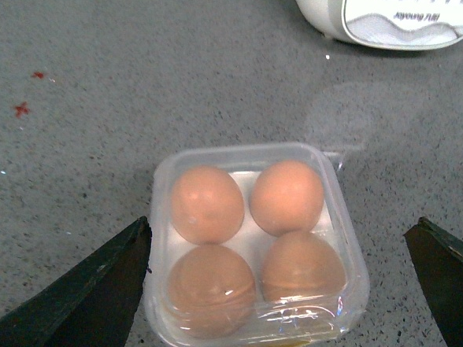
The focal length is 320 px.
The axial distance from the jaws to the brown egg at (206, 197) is 4.9 cm.
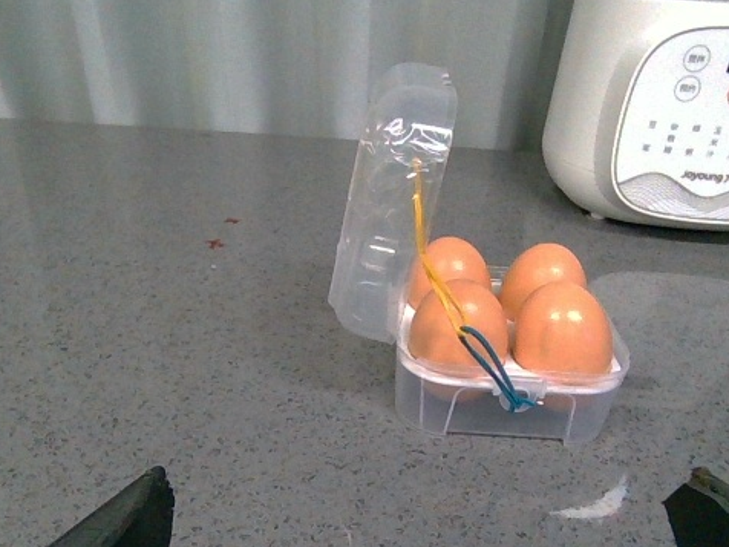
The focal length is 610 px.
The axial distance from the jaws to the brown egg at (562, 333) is 14.4 cm.
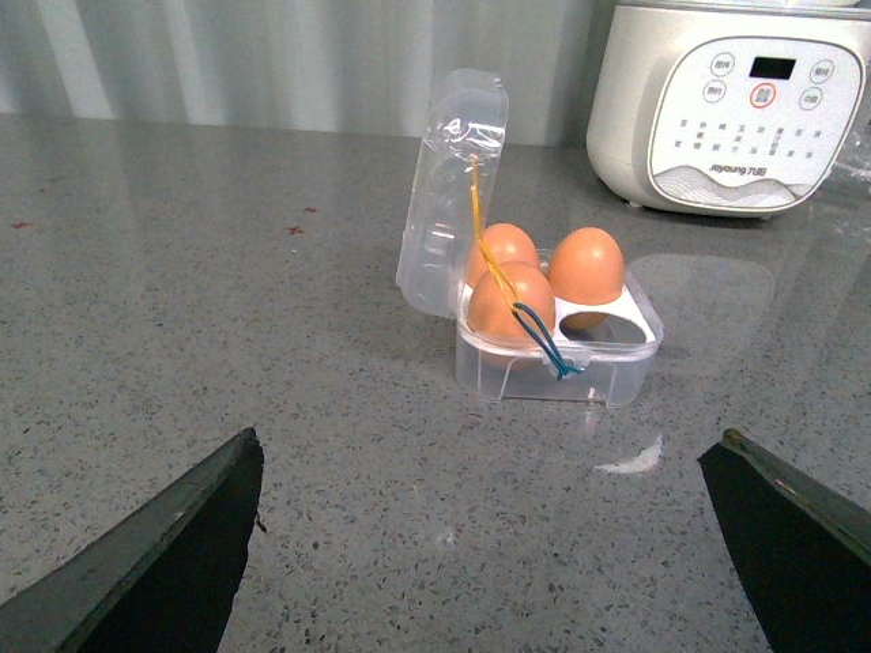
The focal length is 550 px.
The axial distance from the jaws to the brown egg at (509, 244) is 19.4 cm.
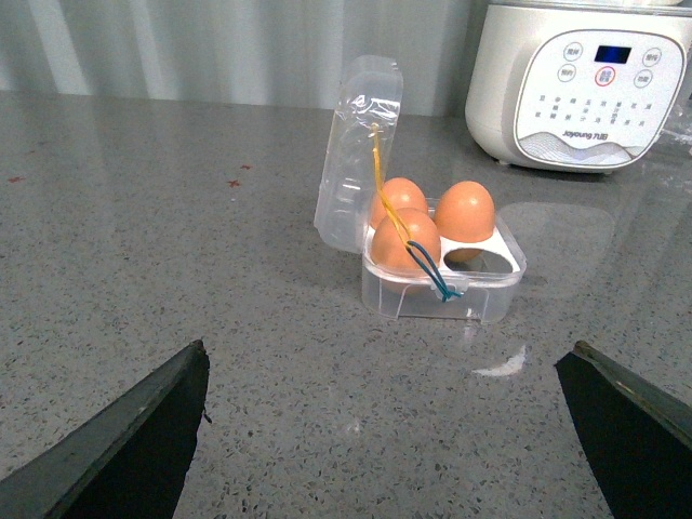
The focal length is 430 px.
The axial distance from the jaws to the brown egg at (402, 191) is 19.6 cm.
